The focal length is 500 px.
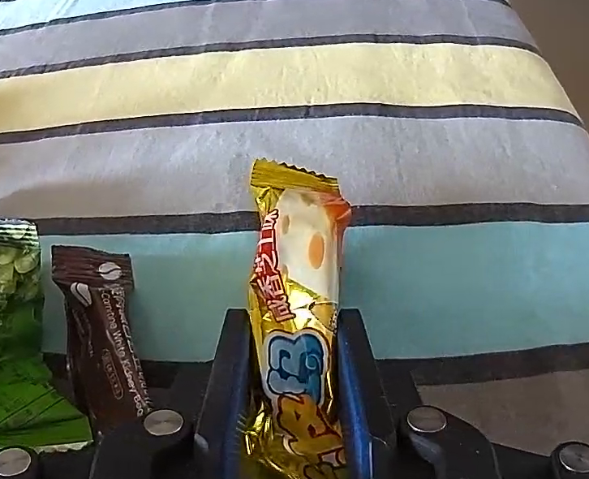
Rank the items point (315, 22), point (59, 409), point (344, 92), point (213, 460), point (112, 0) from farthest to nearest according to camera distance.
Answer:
point (112, 0)
point (315, 22)
point (344, 92)
point (59, 409)
point (213, 460)

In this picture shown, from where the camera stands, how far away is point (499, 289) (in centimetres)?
13.9

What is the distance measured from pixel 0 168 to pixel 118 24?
0.364 ft

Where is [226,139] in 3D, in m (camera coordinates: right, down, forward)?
(-0.025, -0.037, 0.183)

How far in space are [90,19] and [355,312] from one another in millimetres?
238

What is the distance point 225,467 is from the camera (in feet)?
0.239

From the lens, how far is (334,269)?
0.398 feet

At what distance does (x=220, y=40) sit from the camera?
0.225 meters

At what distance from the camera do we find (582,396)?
117 mm

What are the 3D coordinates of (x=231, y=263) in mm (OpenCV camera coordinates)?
(-19, 7, 151)

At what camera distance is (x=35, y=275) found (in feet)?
0.387

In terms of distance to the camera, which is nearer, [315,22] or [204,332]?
[204,332]

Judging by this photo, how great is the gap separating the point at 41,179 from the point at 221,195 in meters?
0.076

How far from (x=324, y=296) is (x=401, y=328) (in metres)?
0.031

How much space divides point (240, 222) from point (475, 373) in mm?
85

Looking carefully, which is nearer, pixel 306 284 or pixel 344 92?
pixel 306 284

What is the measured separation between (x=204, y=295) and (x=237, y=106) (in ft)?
0.279

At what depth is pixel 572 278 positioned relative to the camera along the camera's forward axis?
0.139 meters

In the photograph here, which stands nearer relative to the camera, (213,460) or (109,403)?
(213,460)

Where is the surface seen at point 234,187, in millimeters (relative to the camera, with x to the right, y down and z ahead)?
(-20, -17, 168)

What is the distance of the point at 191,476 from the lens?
7.0cm

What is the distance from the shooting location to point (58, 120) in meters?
0.200

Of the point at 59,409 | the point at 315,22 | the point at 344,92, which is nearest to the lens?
the point at 59,409
